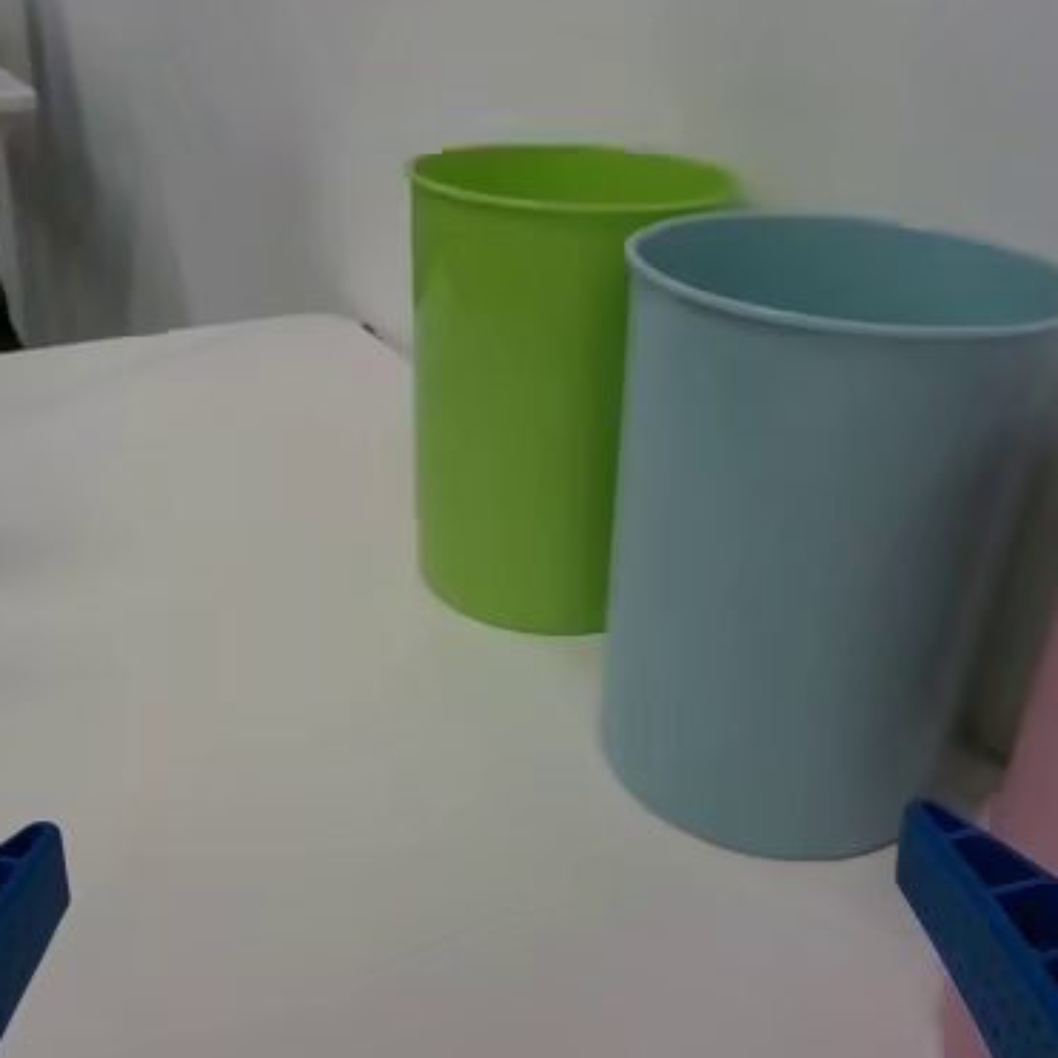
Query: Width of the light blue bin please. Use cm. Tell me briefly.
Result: Roughly 14.4 centimeters.
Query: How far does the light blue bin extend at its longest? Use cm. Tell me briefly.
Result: I'd guess 26.6 centimeters.
